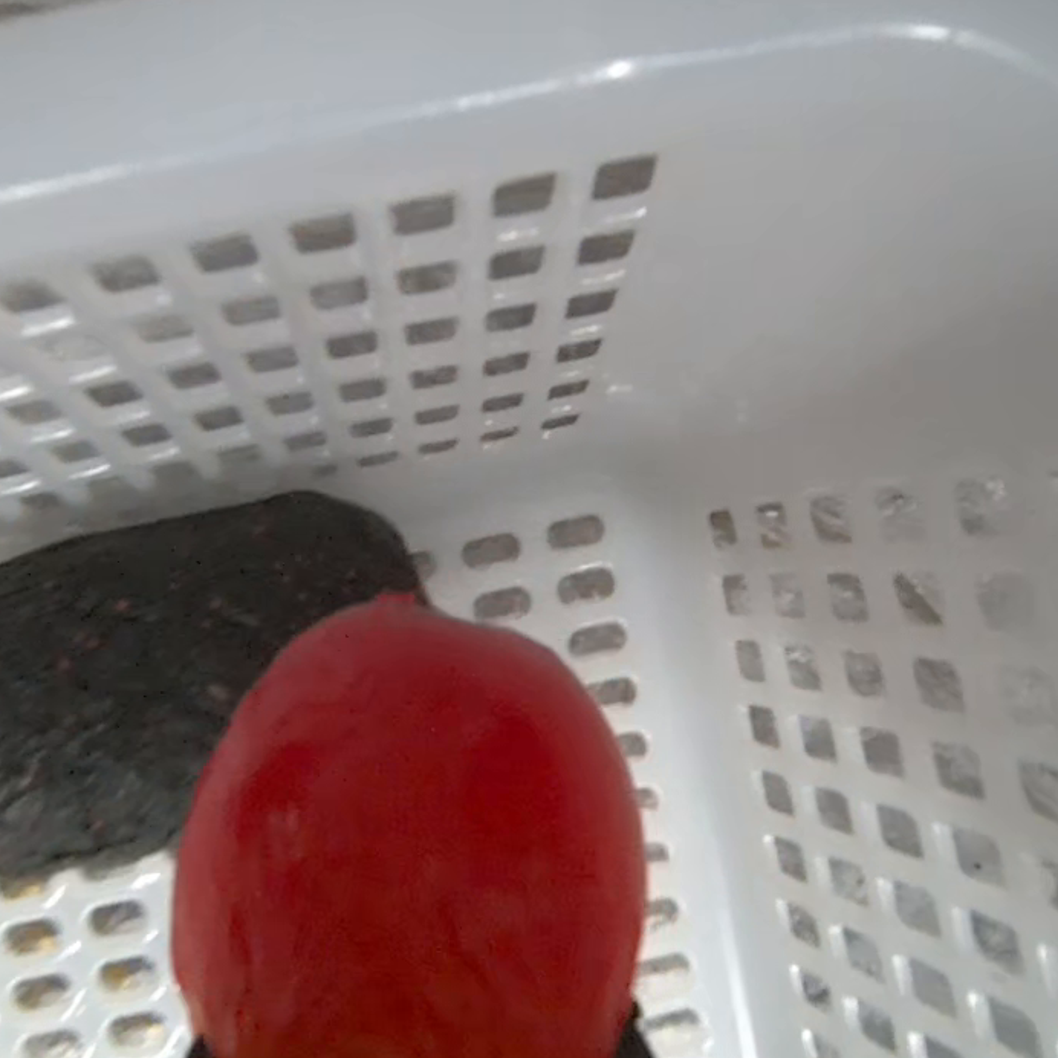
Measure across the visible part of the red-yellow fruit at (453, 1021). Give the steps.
Actual size ≈ 3.6 cm
Endpoints: (191, 1021), (627, 1021)
Size in the image = 627 − 191 = 436 px
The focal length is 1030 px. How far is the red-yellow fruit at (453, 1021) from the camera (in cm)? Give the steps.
Distance = focal length × actual size / size in the image = 1030 × 3.6 / 436 = 8.5 cm
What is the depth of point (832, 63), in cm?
9.1
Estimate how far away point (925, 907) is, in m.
0.144
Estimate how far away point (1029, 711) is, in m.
0.117
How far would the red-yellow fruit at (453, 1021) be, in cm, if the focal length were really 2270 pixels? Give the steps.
Distance = focal length × actual size / size in the image = 2270 × 3.6 / 436 = 18.7 cm
